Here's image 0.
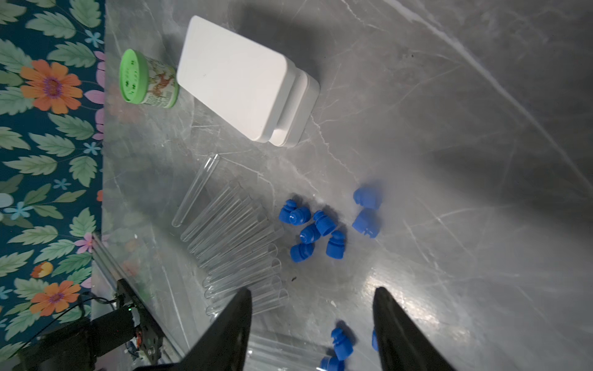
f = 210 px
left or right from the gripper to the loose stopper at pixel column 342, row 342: Right
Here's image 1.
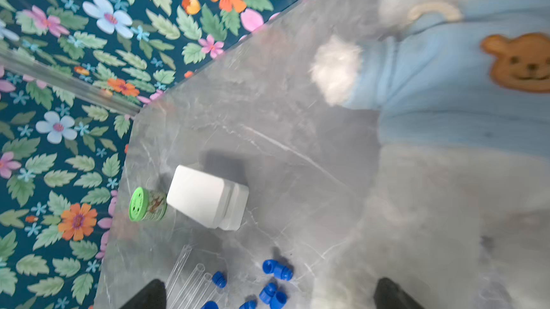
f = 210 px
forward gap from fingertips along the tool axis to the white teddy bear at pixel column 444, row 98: 3 in
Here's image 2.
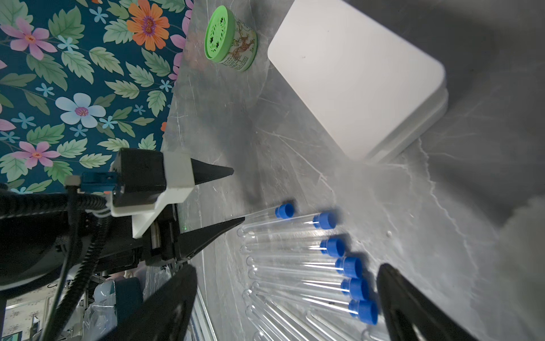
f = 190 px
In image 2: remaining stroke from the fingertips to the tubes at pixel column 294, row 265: 3 in
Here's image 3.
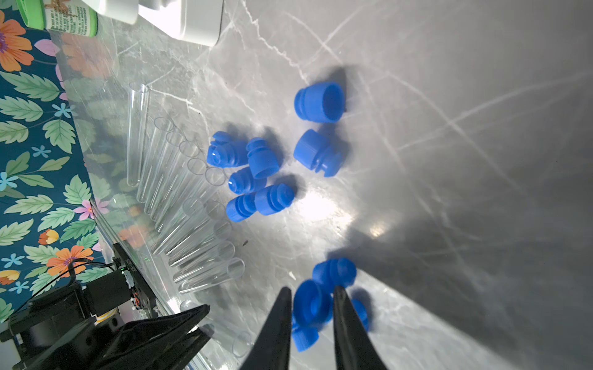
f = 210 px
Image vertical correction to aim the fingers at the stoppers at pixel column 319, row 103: Up
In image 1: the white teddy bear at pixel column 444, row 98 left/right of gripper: Right
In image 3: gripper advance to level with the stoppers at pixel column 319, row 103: 1 in
